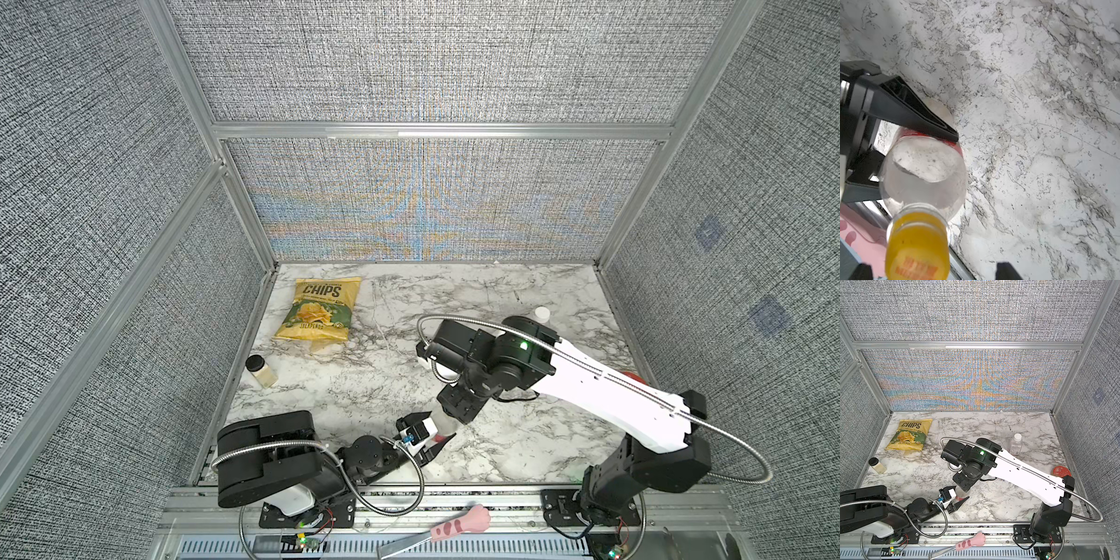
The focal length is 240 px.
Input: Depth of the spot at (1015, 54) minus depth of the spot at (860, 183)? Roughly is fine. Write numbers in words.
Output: Fifteen centimetres.
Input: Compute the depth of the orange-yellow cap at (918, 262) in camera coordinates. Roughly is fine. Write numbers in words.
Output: Nine centimetres.
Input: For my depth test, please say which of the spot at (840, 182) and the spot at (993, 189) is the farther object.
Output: The spot at (993, 189).
